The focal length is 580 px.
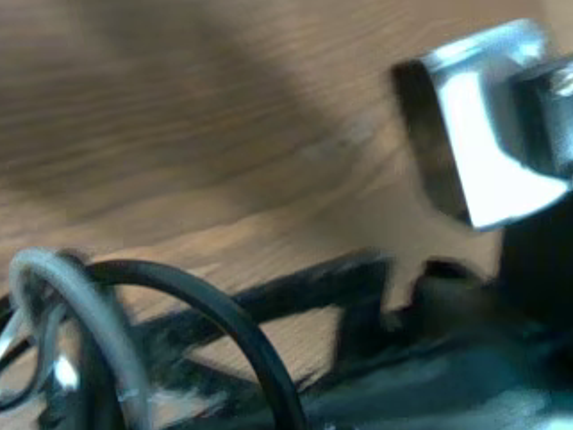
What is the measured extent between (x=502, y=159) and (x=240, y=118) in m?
0.280

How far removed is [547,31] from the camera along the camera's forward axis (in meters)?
0.784

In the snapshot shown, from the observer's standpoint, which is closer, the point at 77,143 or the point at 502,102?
the point at 502,102

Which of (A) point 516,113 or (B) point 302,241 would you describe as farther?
(B) point 302,241

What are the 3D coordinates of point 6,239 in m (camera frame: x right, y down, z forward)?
(-0.130, 0.012, 0.270)

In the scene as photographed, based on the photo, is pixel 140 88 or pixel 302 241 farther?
pixel 302 241

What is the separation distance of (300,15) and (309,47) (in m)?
0.024

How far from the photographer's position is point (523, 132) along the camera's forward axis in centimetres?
11.6

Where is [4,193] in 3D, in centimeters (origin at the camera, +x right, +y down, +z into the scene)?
(-13.2, -1.0, 27.5)

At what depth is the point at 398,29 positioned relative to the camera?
534 millimetres

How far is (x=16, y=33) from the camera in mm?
296

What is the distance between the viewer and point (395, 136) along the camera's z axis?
49.6cm

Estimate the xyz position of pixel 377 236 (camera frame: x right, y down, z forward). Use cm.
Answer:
(7.1, 1.7, 45.2)

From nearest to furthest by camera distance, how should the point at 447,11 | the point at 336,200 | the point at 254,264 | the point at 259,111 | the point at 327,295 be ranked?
the point at 327,295, the point at 254,264, the point at 259,111, the point at 336,200, the point at 447,11

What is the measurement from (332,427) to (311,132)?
1.144ft

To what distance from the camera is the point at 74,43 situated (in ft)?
1.035

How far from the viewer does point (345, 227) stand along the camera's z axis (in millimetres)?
430

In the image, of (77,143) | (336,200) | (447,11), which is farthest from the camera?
(447,11)

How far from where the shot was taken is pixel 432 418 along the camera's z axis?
3.70 inches

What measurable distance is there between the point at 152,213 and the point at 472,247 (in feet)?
1.100

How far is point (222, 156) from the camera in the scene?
0.366 metres

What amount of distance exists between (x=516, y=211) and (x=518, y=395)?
42 millimetres

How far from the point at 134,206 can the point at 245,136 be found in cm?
9.7
